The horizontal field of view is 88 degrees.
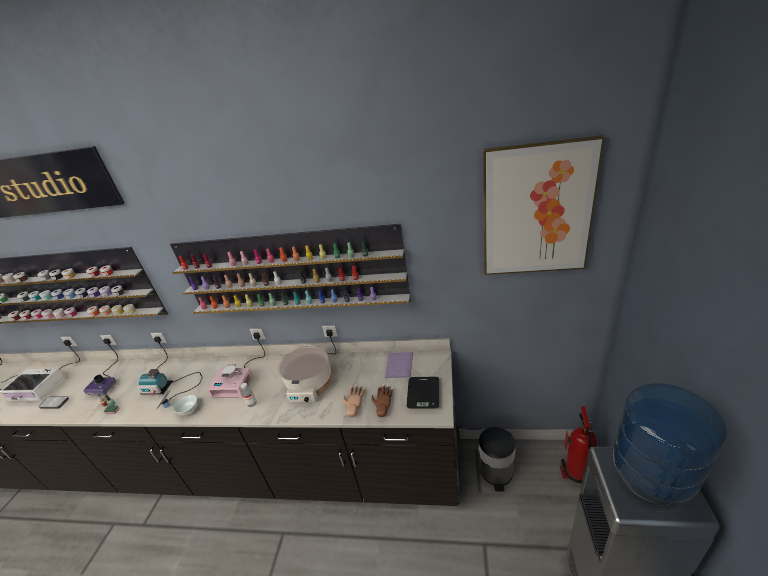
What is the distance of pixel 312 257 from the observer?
2.102 meters

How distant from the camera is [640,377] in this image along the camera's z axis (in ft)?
6.253

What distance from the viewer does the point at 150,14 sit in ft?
5.290

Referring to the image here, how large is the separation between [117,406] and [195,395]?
0.460m

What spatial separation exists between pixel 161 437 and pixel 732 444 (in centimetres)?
268.0

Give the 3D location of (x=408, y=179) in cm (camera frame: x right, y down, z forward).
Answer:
(11.5, -51.0, 186.4)

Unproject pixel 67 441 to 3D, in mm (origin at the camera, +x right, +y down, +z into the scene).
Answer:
(-1981, 961, 2484)

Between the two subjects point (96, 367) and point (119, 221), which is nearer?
point (119, 221)

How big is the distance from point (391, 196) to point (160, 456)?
6.962 feet

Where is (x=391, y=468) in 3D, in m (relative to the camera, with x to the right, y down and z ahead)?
(0.042, 1.018, 2.238)

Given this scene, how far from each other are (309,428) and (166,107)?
171.2cm

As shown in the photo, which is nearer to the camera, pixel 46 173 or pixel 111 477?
pixel 46 173

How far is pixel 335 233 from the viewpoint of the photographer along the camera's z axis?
205.3cm

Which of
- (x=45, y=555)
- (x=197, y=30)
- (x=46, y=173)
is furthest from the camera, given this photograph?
(x=45, y=555)

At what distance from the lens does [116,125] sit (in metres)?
1.884

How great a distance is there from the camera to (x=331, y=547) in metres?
2.364

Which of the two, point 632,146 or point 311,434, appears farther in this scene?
point 311,434

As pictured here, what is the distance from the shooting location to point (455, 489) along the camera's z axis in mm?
2280

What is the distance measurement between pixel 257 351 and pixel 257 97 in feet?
5.046

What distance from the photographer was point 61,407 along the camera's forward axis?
246.3 centimetres

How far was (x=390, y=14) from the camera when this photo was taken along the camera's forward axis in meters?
1.519

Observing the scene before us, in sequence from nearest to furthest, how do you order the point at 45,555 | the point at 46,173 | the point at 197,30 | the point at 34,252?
the point at 197,30, the point at 46,173, the point at 34,252, the point at 45,555

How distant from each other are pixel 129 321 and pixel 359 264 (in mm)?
1640
